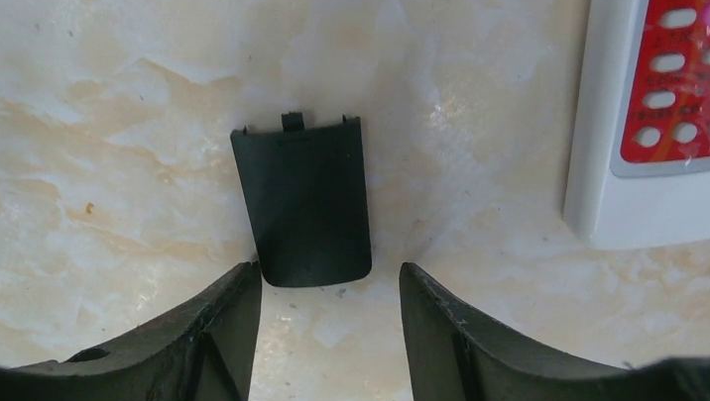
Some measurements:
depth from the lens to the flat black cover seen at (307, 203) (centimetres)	13.2
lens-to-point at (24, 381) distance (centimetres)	4.0
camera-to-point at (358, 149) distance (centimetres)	12.7
